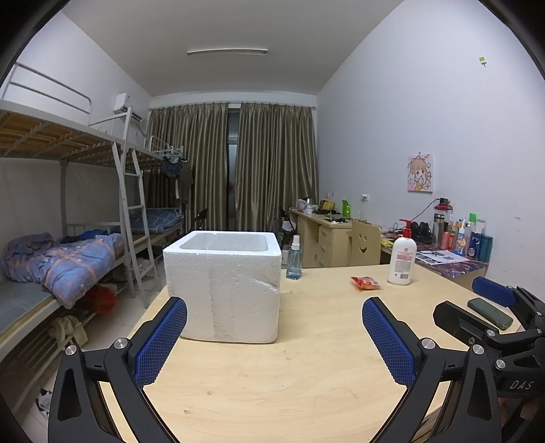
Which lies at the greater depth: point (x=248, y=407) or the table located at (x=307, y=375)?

The table located at (x=307, y=375)

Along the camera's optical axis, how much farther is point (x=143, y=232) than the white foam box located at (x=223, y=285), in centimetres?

228 cm

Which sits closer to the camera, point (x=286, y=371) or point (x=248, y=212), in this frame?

Point (x=286, y=371)

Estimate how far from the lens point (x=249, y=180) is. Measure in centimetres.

366 cm

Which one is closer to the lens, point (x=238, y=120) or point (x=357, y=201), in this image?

Point (x=357, y=201)

